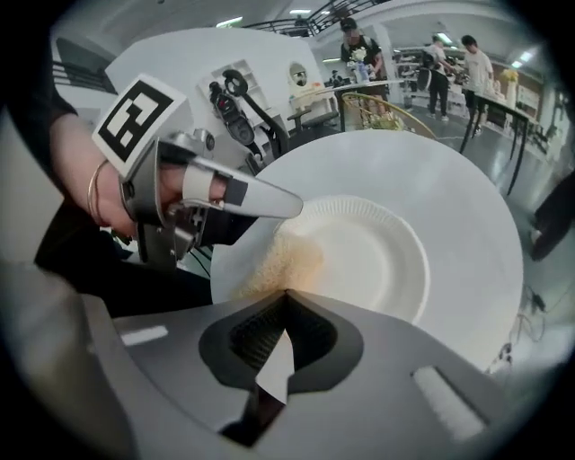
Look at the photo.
Query: What's the z-distance of point (368,169) from the camera? No need to be exact.
Result: About 20 cm
Query: distance point (363,171) and the white paper plate near (376,252)
No need to be exact.
Result: About 15 cm
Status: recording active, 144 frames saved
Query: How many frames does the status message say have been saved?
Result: The status message says 144 frames have been saved.
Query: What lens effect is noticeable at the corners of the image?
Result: The corners are dark and the view is curved, as with a fisheye lens.
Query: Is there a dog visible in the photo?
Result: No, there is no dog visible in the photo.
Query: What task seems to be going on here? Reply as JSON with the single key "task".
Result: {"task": "using hand-held grippers to handle a soft beige item at a white plate"}
